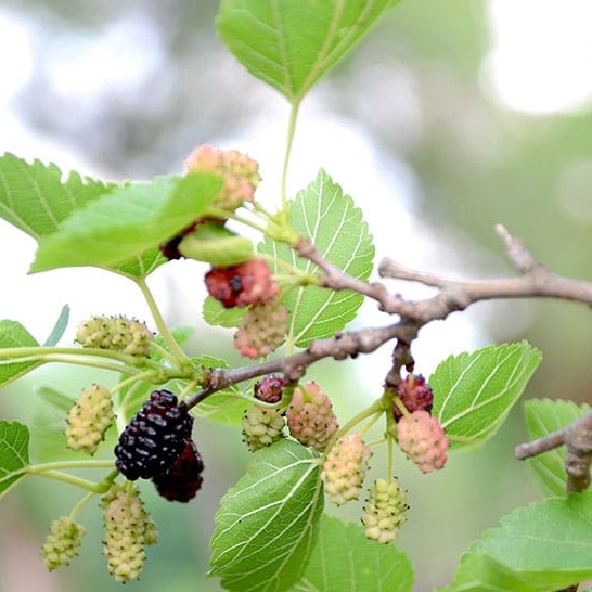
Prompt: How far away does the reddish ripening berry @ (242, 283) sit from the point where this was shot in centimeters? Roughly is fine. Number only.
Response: 31

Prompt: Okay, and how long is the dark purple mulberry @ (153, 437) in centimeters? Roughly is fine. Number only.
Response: 2

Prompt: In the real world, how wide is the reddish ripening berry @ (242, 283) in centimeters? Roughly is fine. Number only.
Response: 1

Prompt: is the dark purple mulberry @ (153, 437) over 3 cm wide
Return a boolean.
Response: false

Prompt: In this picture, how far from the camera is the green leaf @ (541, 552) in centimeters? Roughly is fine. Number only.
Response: 30

